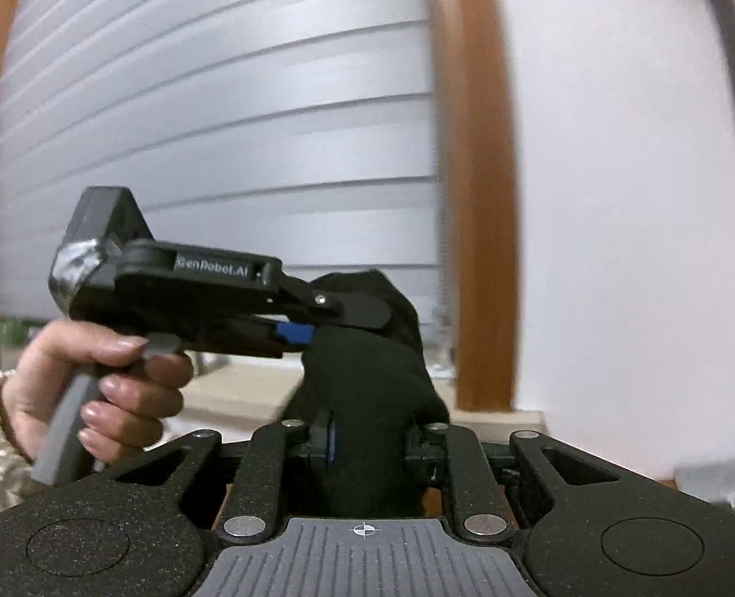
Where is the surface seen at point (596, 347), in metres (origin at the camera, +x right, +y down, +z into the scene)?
(0.278, 0.057, 0.438)

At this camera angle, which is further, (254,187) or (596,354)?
(254,187)

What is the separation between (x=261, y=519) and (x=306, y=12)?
64.6 cm

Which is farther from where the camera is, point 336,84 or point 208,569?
point 336,84

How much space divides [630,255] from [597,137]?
0.148m

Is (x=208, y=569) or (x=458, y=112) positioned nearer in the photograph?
(x=208, y=569)

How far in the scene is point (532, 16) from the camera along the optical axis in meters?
0.396

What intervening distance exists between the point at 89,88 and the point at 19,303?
59.2 cm

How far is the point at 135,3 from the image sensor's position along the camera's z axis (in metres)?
0.568

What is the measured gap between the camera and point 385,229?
0.552m

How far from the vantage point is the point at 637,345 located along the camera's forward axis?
423 millimetres

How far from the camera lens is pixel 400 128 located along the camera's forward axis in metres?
0.513

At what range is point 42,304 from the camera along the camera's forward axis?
29.86 inches

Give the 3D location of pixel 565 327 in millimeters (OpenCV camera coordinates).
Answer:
(236, 33, 446)

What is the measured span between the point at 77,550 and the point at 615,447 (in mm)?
569

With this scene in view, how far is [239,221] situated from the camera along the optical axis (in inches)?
23.61

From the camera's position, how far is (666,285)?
40.5 cm

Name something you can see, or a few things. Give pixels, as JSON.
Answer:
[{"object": "window blind", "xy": [221, 107]}, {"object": "black garment", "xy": [363, 381]}]
